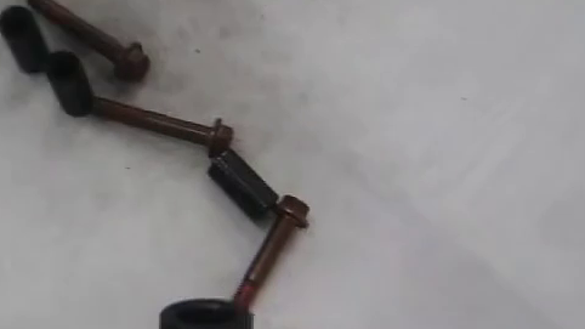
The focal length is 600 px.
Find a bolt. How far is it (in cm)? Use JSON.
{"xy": [130, 62], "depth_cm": 30.4}
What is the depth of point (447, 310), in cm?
29.2
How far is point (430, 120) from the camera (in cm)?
31.5
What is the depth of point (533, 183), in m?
0.309
